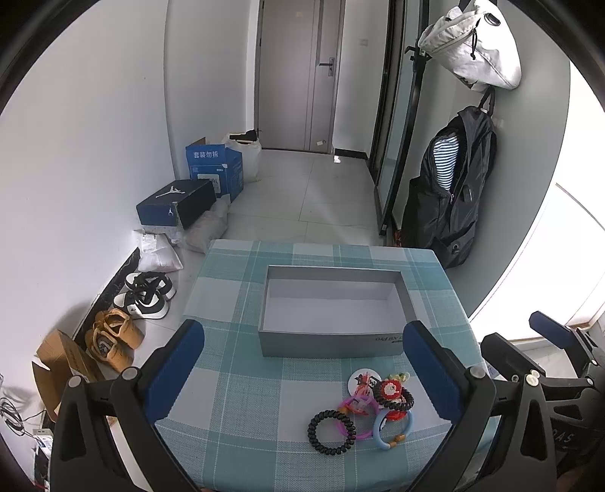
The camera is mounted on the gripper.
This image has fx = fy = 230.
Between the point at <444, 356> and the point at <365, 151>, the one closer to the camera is the point at <444, 356>.
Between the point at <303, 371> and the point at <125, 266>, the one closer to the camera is the point at <303, 371>.
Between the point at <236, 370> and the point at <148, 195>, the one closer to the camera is the point at <236, 370>.
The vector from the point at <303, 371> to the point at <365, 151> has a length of 246.2 centimetres.
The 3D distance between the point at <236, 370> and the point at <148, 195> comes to 107.1 centimetres.
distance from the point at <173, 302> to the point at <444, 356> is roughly 91.8 centimetres
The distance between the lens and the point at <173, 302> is 79.2 centimetres.
